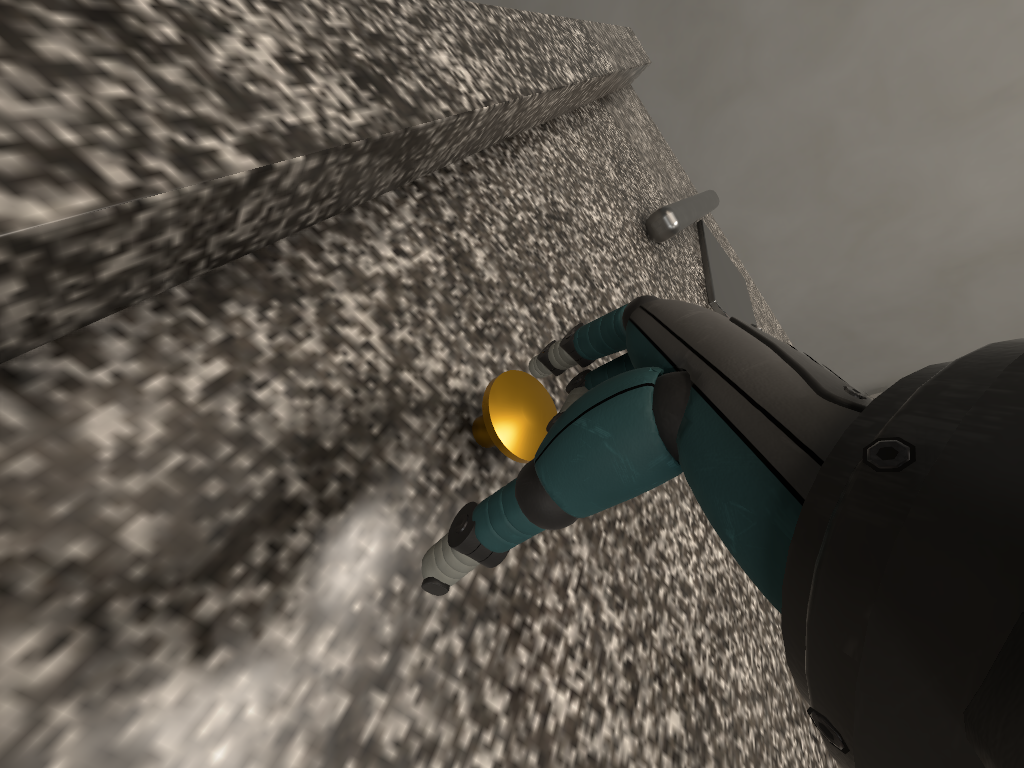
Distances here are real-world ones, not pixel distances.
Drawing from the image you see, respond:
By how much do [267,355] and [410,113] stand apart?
0.520 ft

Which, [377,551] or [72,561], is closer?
[72,561]

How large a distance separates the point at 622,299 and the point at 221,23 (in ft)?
1.329

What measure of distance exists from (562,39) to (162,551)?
24.83 inches

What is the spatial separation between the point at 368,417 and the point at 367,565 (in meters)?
0.072

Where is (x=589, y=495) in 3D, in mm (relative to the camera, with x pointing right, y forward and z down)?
(17, 83, 25)

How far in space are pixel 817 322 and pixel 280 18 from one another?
8.260 ft

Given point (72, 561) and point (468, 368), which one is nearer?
point (72, 561)

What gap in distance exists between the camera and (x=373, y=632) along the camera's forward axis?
167mm

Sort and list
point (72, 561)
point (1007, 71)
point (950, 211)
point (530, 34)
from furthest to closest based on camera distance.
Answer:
point (950, 211) > point (1007, 71) > point (530, 34) > point (72, 561)

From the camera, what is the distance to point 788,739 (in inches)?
14.24

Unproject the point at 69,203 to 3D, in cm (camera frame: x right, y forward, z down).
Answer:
(-12.1, 10.3, -4.9)

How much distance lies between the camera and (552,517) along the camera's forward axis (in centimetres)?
9.1

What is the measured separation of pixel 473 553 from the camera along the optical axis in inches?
4.18

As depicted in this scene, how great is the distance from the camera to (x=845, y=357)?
2052 mm

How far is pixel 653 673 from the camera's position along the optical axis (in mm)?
273

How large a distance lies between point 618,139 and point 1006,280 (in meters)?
2.123

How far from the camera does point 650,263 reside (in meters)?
0.580

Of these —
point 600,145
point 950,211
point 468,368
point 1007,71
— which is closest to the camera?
point 468,368

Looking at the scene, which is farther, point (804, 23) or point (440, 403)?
point (804, 23)

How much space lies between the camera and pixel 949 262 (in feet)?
5.402

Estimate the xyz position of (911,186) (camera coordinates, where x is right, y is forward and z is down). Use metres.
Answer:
(1.643, 1.546, -0.812)

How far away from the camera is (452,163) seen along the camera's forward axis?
33.0 cm
